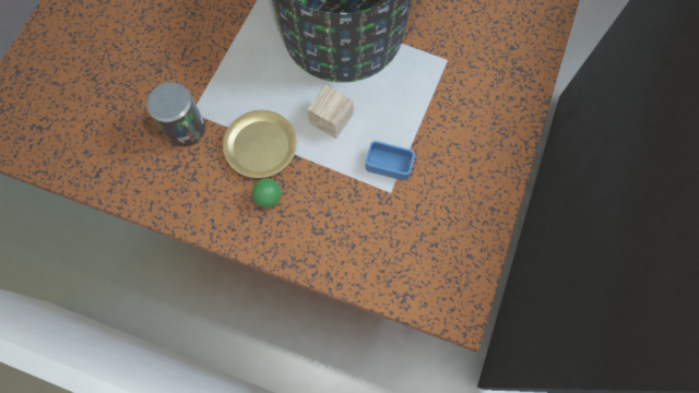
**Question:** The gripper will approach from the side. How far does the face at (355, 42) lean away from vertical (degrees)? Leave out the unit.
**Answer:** 1

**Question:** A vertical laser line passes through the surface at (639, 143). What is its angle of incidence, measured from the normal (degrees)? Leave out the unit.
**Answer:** 90

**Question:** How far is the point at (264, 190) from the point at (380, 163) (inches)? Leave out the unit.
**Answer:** 8.4

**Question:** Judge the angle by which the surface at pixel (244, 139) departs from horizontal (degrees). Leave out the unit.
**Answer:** 0

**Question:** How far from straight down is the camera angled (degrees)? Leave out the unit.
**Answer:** 19

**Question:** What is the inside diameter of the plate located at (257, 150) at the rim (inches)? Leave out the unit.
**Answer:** 5.0

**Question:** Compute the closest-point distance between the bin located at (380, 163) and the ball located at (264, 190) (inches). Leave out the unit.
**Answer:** 6.1

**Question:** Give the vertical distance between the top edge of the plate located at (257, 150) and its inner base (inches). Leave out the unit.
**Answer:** 0.5

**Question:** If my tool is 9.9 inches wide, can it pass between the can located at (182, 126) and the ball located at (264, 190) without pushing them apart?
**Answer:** No.

